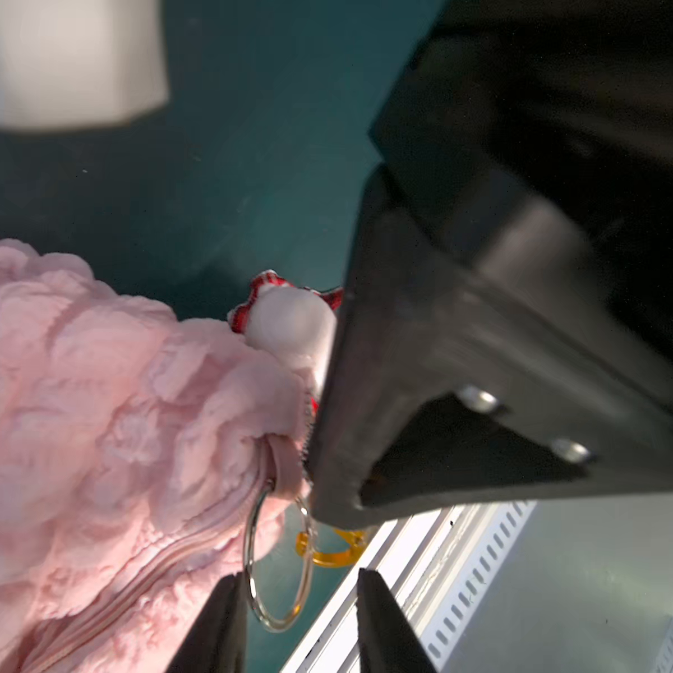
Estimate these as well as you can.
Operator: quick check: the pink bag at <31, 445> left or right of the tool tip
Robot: left
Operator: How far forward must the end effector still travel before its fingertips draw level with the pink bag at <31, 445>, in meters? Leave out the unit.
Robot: 0.021
